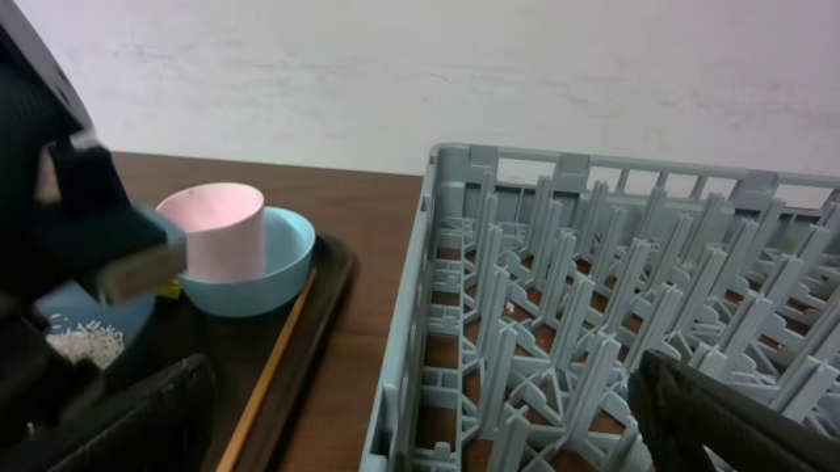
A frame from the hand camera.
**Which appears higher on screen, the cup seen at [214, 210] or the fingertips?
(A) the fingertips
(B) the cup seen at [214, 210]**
(B) the cup seen at [214, 210]

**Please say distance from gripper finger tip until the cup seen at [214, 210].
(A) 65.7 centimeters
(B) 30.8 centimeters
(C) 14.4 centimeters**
(B) 30.8 centimeters

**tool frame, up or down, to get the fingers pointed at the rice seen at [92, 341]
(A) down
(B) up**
(A) down

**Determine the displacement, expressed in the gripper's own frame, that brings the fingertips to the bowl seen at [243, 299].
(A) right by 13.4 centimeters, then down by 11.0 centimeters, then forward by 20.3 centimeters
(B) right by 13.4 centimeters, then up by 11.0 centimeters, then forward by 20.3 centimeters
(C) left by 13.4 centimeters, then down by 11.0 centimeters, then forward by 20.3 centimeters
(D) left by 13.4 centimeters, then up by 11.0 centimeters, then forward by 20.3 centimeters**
(C) left by 13.4 centimeters, then down by 11.0 centimeters, then forward by 20.3 centimeters

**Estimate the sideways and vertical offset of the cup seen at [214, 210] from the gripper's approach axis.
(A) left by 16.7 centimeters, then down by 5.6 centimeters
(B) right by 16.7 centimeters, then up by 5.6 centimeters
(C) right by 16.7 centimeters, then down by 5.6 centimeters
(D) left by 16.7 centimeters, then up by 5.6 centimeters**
(A) left by 16.7 centimeters, then down by 5.6 centimeters

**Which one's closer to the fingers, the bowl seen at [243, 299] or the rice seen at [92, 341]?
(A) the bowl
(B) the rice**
(A) the bowl

